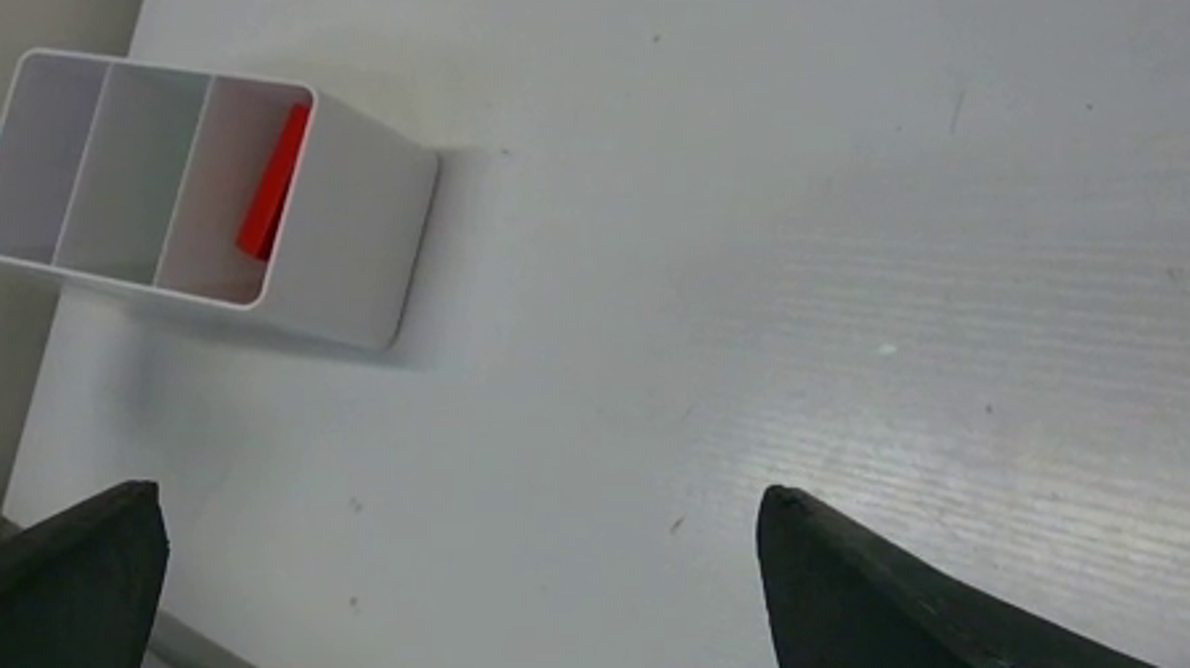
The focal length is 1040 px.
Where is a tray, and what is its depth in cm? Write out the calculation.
Pixel: (329, 255)
Endpoints: (177, 301), (235, 78)
Span in pixels = √((235 − 177)² + (301 − 78)²) = 230 px
True span ≈ 9.5 cm
Depth = focal length × true span ÷ span in pixels = 1040 × 9.5 ÷ 230 = 43.0 cm
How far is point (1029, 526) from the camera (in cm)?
25.4
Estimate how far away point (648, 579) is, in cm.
33.0
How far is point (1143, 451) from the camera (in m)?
0.240
